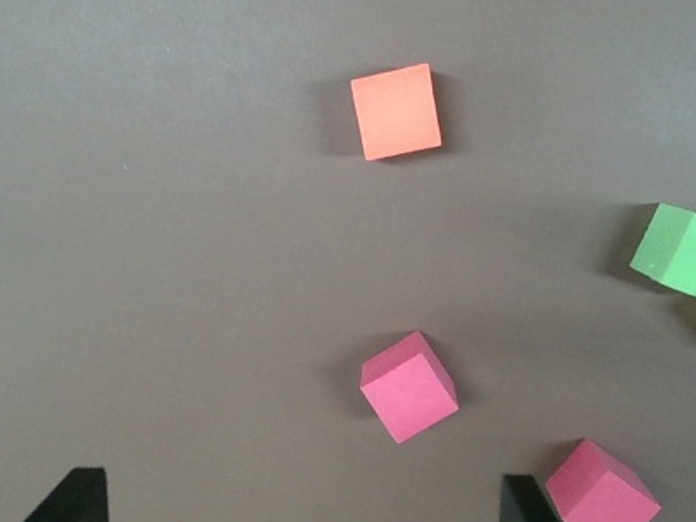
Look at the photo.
[request] I want to know how far pixel [286, 433] is from the camera. (in inches) Leave out the unit.
[reply] 24.8
[request] I want to know how far pixel [224, 42] is from the camera. (in inches) Leave out the unit.
[reply] 21.9
[request] I want to know how far pixel [335, 161] is from the camera. (in inches) Leave out the unit.
[reply] 22.5
[request] I want to know how far pixel [665, 424] is from the camera. (in inches) Leave out the unit.
[reply] 24.0
